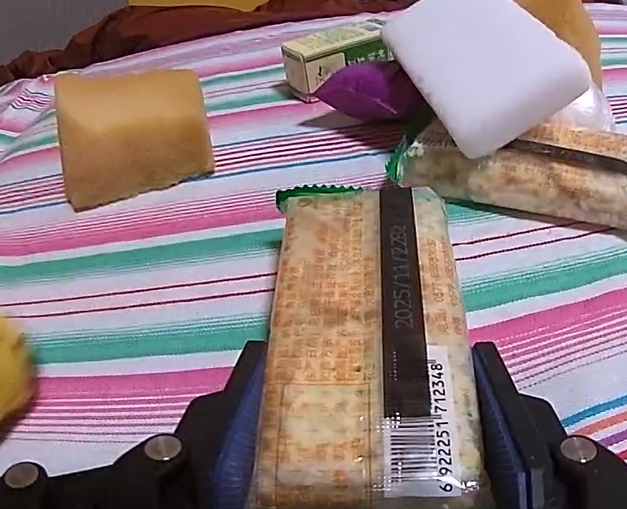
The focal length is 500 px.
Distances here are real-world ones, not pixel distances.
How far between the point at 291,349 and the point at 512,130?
0.109 meters

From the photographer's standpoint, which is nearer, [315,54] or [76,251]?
[76,251]

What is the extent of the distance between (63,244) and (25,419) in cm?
9.0

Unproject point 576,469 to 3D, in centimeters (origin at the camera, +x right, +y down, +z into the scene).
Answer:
(4.2, 3.7, 6.8)

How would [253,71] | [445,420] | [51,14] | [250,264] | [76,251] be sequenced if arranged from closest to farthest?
[445,420] < [250,264] < [76,251] < [253,71] < [51,14]

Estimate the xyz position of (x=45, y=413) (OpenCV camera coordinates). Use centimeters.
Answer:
(-8.3, 4.9, 12.9)

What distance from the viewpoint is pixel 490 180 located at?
0.169m

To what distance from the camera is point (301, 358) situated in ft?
0.360

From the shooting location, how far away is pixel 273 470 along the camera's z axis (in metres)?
0.093

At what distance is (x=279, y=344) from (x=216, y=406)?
0.083ft

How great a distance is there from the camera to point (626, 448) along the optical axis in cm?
9.4

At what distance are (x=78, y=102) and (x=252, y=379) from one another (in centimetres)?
15.5

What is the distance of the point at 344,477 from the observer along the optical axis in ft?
0.293

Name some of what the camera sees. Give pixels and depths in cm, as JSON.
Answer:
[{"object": "big sponge", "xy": [131, 136], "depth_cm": 19.6}]

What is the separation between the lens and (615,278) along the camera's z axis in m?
0.137

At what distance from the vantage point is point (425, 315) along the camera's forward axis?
11.3cm

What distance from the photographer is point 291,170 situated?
0.217m

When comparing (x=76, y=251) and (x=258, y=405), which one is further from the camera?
(x=76, y=251)
